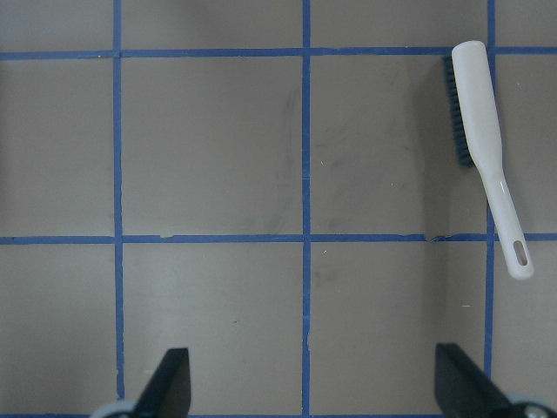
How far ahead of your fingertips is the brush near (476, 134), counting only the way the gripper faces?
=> 319 millimetres
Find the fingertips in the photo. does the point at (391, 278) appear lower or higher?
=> higher
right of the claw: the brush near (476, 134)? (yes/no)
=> yes
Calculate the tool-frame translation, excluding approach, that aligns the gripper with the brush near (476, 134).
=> right by 215 millimetres, up by 116 millimetres
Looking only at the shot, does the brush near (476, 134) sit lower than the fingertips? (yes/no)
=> no
